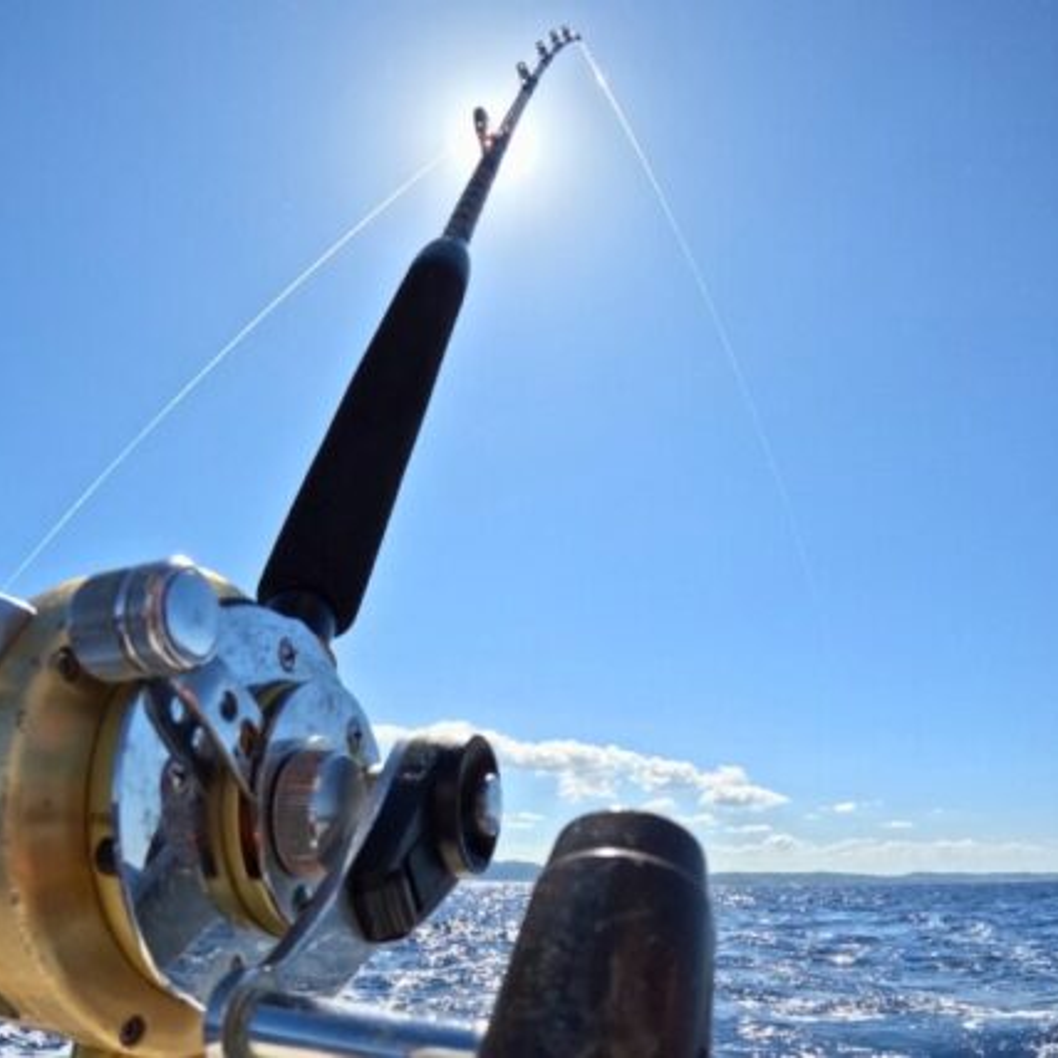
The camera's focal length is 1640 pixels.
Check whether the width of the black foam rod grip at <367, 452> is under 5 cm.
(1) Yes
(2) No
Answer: 1
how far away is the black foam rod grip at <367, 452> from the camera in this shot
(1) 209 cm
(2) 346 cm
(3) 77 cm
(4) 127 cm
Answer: 3
